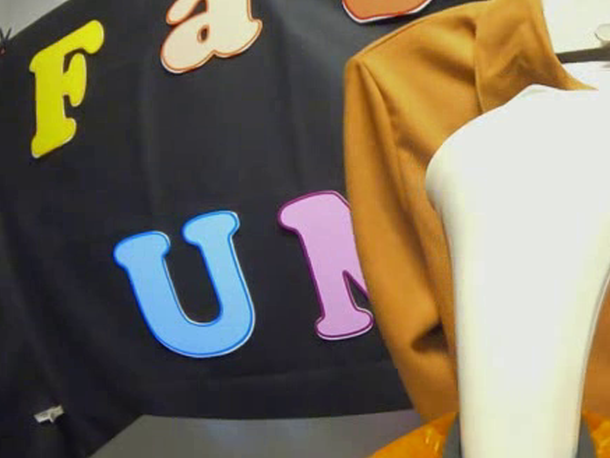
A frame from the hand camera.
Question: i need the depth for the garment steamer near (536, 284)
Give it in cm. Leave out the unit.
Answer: 10.8

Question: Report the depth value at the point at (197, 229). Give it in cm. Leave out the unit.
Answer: 94.1

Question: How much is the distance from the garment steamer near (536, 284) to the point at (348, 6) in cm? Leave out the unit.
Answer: 90.8

